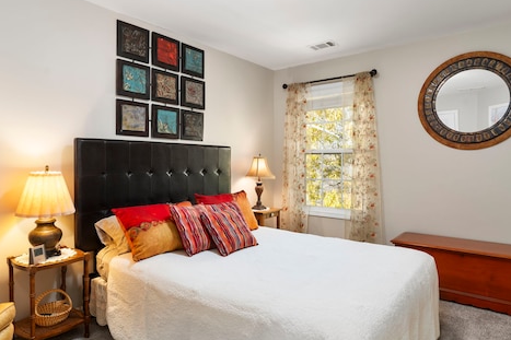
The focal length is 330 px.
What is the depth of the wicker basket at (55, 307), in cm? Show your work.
Endpoints: (34, 307), (72, 307)
True span ≈ 26.4 cm
Apparent span = 72 - 34 = 38 px
Distance = focal length × true span / apparent span = 330 × 26.4 / 38 = 229.3 cm
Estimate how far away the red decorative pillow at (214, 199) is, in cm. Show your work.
Endpoints: (194, 199), (233, 198)
True span ≈ 36.8 cm
Apparent span = √((233 - 194)² + (199 - 198)²) = 39 px
Distance = focal length × true span / apparent span = 330 × 36.8 / 39 = 311.4 cm
